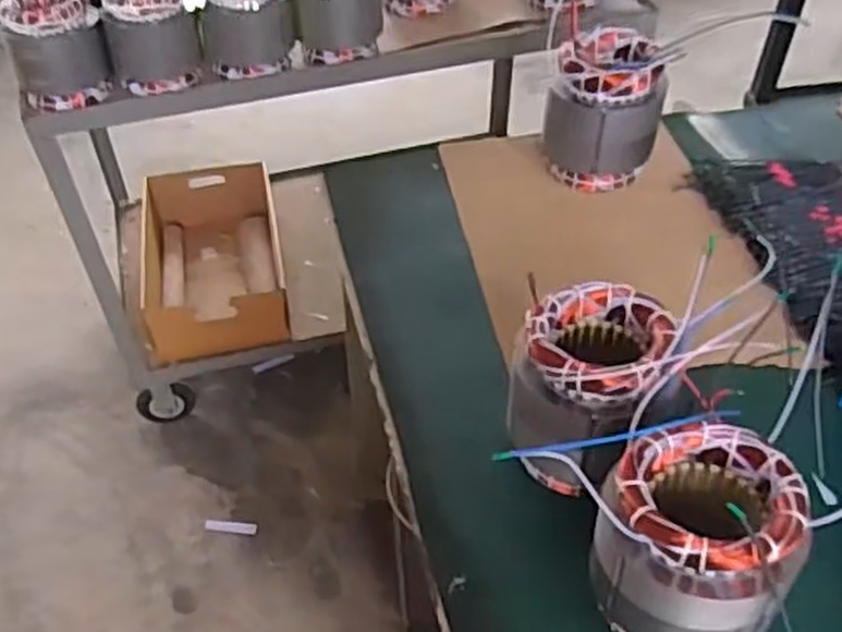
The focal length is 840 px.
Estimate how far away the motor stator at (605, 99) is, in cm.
117.8
